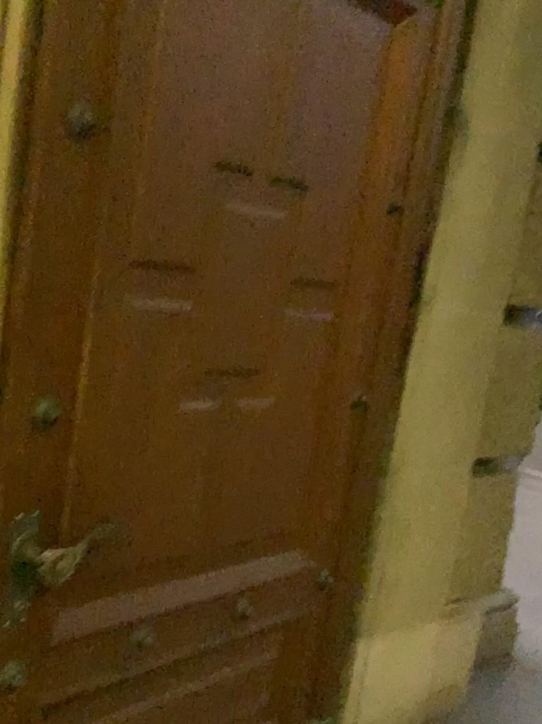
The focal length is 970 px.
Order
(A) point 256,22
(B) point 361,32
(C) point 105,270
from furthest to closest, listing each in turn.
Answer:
(B) point 361,32 > (A) point 256,22 > (C) point 105,270

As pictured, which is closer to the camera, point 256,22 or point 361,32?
point 256,22

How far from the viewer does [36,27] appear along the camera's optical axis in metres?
1.62

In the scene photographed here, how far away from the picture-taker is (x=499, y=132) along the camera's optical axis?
114 inches

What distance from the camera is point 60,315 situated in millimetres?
1753

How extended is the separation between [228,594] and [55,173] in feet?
3.82

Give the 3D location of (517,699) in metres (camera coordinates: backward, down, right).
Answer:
(-3.74, 1.31, 0.95)

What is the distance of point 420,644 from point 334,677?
18.6 inches

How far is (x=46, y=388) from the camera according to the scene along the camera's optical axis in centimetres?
176

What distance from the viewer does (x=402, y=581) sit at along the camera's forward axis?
3028 millimetres

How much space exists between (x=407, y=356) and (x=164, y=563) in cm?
102

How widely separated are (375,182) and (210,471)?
0.86m

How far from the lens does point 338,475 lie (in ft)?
8.74

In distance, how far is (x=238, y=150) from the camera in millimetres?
2057

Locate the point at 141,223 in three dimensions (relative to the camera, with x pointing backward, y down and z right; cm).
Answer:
(-187, -26, -25)

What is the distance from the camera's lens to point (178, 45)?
186 cm

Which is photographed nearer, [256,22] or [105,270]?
[105,270]

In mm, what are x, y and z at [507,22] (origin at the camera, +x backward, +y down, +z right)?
(-2820, -947, 661)

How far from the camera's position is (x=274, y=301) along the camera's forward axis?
2285 millimetres

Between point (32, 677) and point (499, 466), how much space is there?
6.73 feet

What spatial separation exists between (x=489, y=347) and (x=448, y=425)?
0.99 ft

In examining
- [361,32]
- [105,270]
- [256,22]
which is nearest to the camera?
[105,270]
